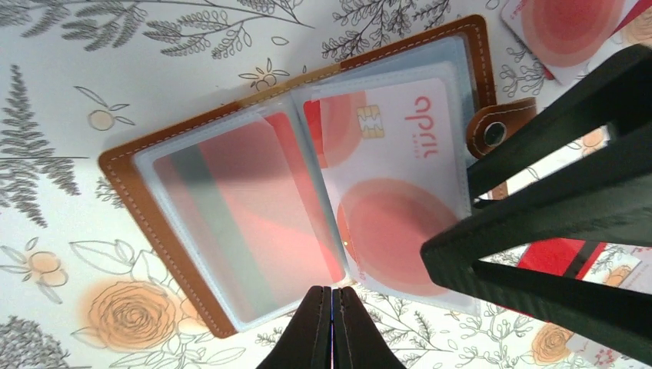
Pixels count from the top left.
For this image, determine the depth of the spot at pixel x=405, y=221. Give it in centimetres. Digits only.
11.7
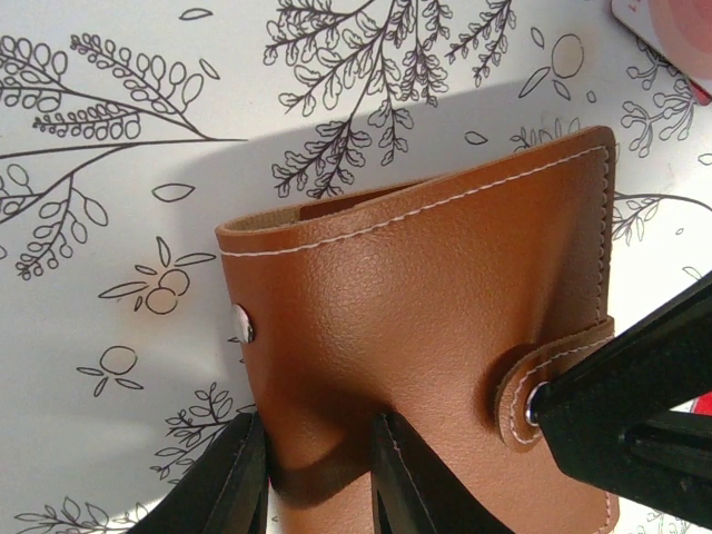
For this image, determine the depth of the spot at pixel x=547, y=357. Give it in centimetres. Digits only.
10.4
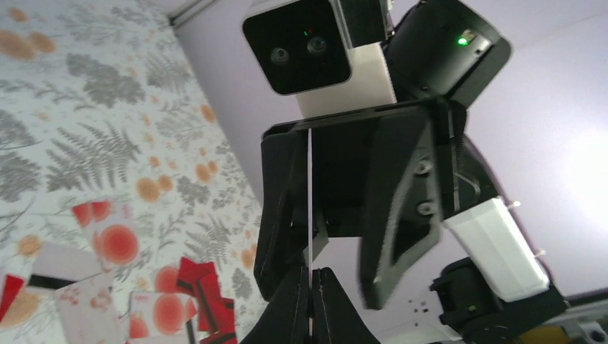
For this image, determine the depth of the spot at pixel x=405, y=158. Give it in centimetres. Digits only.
11.7
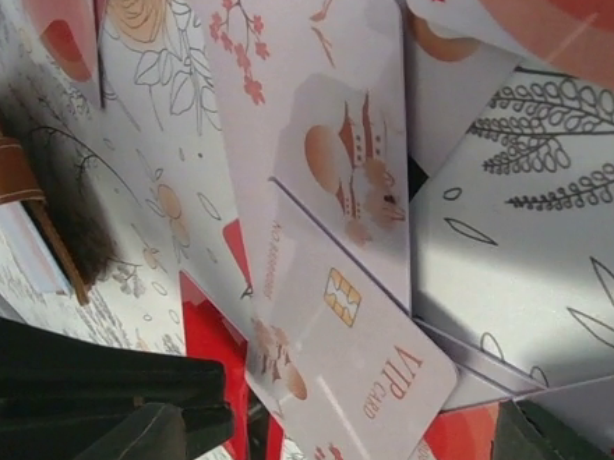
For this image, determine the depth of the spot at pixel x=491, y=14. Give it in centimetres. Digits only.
6.9
